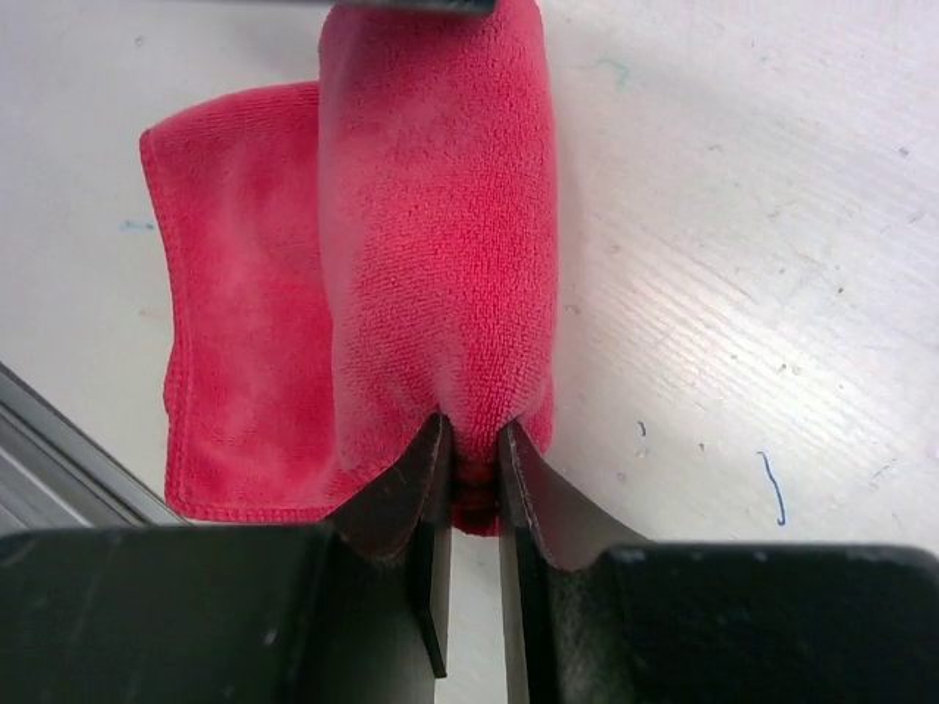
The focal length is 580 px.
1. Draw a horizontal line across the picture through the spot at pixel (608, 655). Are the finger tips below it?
No.
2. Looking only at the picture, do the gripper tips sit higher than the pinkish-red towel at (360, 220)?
No.
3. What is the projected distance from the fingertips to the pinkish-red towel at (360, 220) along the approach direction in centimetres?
4.0
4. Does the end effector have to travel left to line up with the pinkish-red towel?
Yes.
